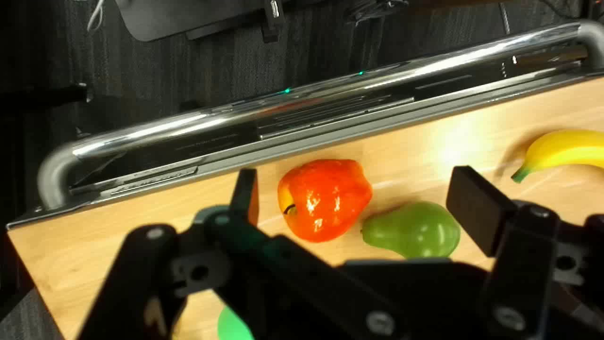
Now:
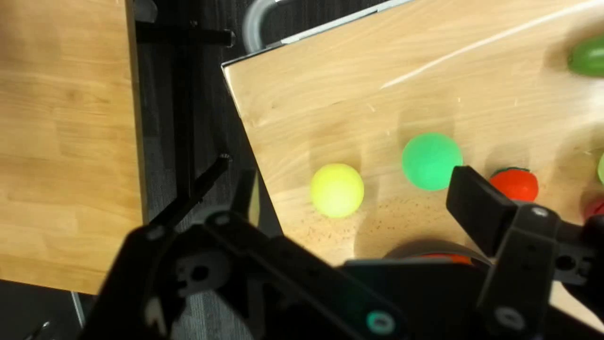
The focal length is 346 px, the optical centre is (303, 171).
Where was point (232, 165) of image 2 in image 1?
hidden
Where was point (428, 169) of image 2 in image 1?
out of view
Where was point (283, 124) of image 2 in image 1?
[88, 288]
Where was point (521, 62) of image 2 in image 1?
hidden
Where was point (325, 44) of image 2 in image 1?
[135, 210]
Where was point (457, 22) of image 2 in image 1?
[270, 197]
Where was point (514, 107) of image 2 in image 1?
hidden
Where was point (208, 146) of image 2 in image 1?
hidden
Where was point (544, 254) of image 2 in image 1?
on the gripper
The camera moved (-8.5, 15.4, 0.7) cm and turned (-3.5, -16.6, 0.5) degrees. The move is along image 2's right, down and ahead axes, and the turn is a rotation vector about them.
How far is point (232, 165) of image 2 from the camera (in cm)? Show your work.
Same point in image 1: hidden, so can't triangulate
Estimated depth ≈ 130.8 cm
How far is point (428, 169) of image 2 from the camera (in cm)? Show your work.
Same point in image 1: out of view, so can't triangulate
Estimated depth ≈ 33.2 cm
